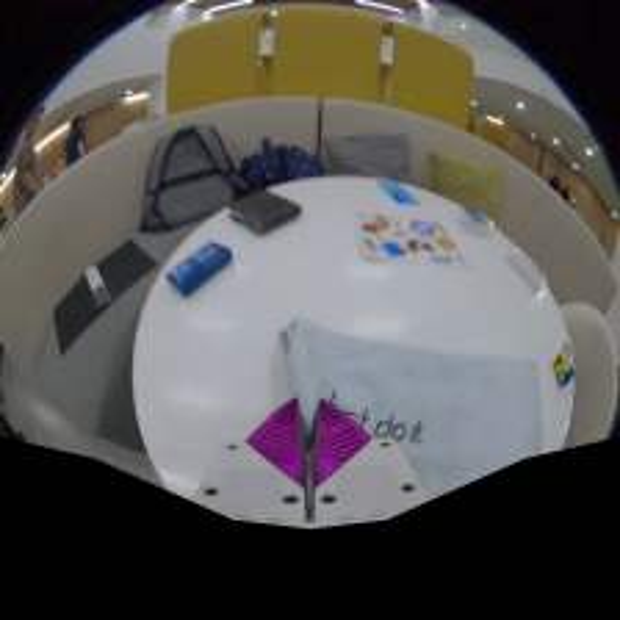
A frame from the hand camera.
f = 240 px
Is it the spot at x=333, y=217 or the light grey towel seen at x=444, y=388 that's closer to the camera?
The light grey towel seen at x=444, y=388
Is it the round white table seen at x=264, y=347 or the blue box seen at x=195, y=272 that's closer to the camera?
The round white table
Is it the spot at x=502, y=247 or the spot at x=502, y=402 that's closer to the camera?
The spot at x=502, y=402
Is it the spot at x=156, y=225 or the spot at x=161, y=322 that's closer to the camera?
The spot at x=161, y=322
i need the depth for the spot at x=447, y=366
About 0.235 m
